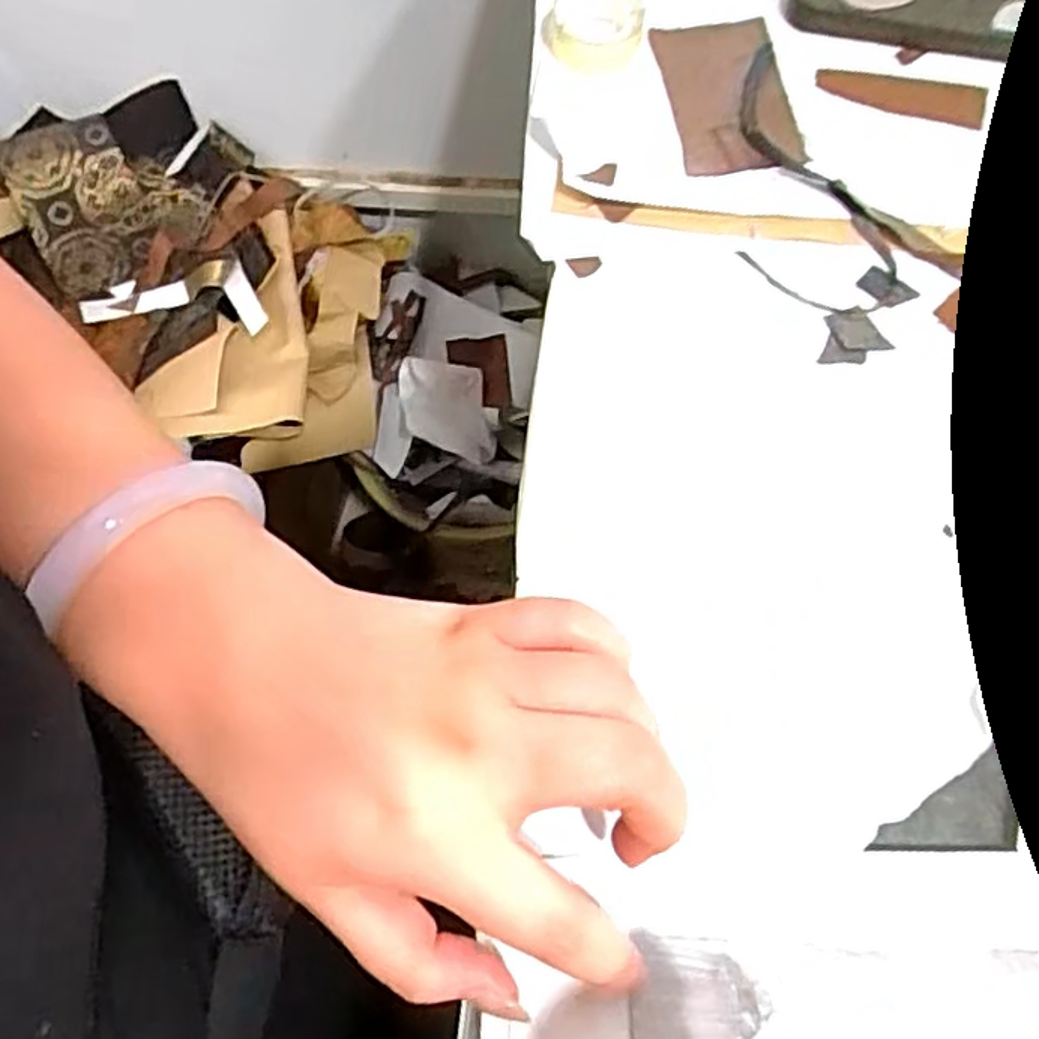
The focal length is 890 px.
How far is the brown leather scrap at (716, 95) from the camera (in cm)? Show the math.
Edge pixels: (707, 25), (748, 171)
Real span ≈ 6.5 cm
Apparent span = sqrt((748 - 707)^2 + (171 - 25)^2) = 152 px
Depth = focal length * real span / apparent span = 890 * 6.5 / 152 = 38.1 cm
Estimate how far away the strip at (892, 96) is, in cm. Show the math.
Edge pixels: (816, 84), (986, 107)
Real span ≈ 7.4 cm
Apparent span = sqrt((986 - 816)^2 + (107 - 84)^2) = 172 px
Depth = focal length * real span / apparent span = 890 * 7.4 / 172 = 38.3 cm
